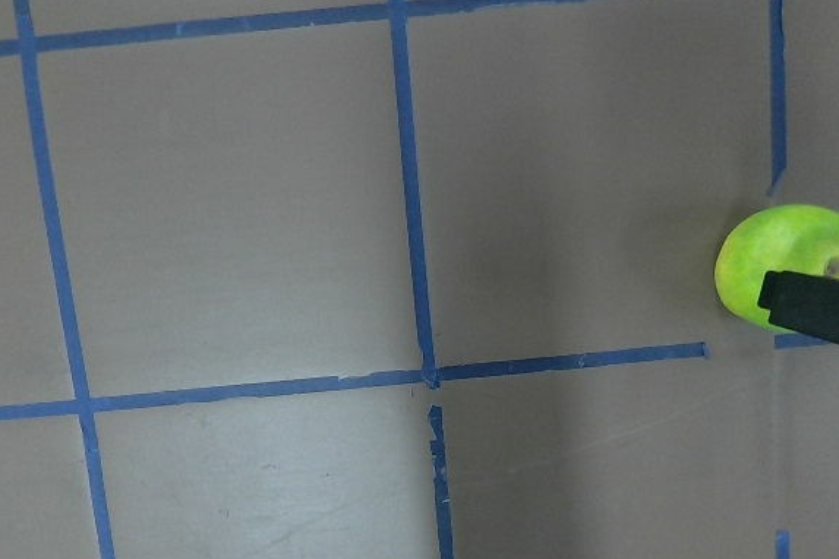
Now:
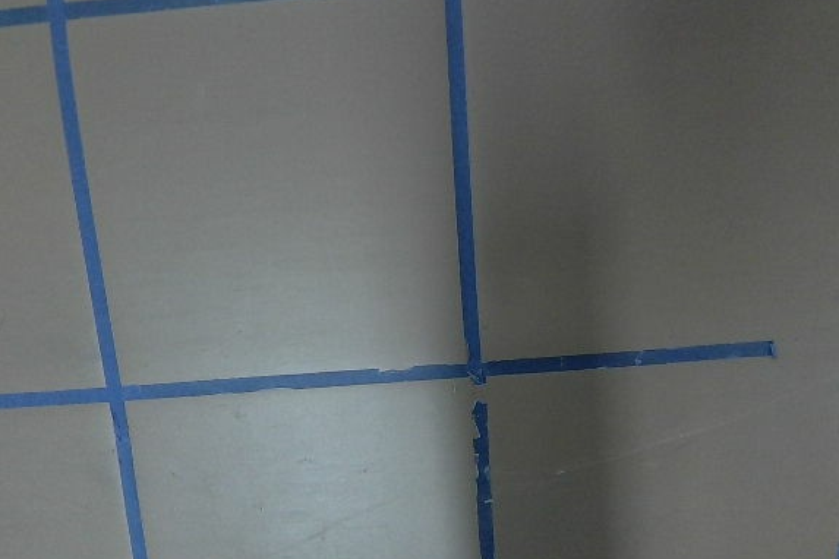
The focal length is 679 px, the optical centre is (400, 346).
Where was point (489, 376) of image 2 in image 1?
[443, 381]
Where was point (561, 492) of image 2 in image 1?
[514, 490]
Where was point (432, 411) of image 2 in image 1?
[390, 416]
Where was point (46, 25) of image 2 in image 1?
[17, 57]
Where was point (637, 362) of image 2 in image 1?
[581, 364]
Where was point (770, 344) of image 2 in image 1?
[702, 345]
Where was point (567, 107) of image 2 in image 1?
[507, 129]
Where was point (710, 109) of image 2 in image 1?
[638, 129]
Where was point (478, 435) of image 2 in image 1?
[434, 437]
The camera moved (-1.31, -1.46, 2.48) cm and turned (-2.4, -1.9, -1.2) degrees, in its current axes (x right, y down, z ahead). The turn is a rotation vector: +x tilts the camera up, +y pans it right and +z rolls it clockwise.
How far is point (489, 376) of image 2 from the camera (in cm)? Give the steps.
Same point in image 1: (443, 381)
Lens distortion: small
Without the rotation = (443, 381) rotated by (2.4, 1.9, 1.2) degrees = (465, 354)
Shift in x = 465 − 489 = -24 px
Pixels from centre = 465 − 400 = 65 px
Depth = (focal length × move right − pixels from centre × move ahead) ÷ shift = (679 × (-1.31) − 65 × 2.48) ÷ (-24) = (-889.49 − 161.2) ÷ (-24) = -1050.69 ÷ (-24) = 43.8 cm
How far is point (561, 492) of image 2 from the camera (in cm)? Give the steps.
Same point in image 1: (514, 490)
Lens distortion: small
Without the rotation = (514, 490) rotated by (2.4, 1.9, 1.2) degrees = (534, 464)
Shift in y = 464 − 492 = -28 px
Pixels from centre = 464 − 346 = 118 px
Depth = (focal length × move down − pixels from centre × move ahead) ÷ shift = (679 × (-1.46) − 118 × 2.48) ÷ (-28) = (-991.34 − 292.64) ÷ (-28) = -1283.98 ÷ (-28) = 45.9 cm
